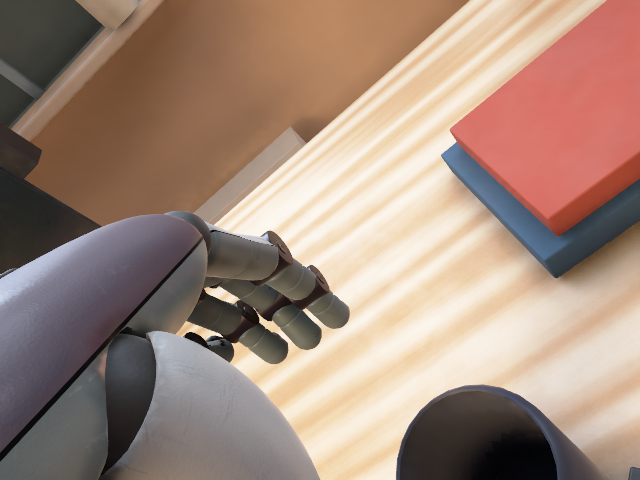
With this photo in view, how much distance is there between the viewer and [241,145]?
57.08 inches

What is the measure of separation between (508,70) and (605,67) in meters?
0.17

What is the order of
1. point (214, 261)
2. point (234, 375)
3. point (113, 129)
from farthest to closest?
point (113, 129) → point (214, 261) → point (234, 375)

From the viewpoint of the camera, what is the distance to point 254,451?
0.08m

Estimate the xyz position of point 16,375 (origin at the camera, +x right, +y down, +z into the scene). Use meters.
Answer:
(-0.039, 0.017, 0.063)

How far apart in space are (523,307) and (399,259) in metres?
0.14

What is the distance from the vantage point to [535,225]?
1.338 feet

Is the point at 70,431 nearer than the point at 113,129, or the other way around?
the point at 70,431

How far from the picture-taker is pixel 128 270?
3.63 inches

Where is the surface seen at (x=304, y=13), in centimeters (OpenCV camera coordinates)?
(-4.0, -59.0, 127.3)

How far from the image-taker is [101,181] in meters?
1.40

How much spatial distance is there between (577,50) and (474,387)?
344 mm

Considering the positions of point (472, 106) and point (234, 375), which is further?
point (472, 106)

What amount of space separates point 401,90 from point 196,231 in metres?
0.61

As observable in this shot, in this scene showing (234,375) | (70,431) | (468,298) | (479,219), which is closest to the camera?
(70,431)

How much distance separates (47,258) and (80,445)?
39 mm

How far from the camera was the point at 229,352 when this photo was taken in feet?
0.71

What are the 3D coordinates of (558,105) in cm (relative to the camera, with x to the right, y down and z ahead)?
(20.6, -11.6, 42.3)

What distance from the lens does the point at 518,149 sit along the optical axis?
424 mm

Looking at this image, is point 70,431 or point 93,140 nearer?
point 70,431

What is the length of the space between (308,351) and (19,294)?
0.47 m

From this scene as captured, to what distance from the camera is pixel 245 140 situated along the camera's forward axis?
4.737ft

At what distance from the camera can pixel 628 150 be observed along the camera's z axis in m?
0.36
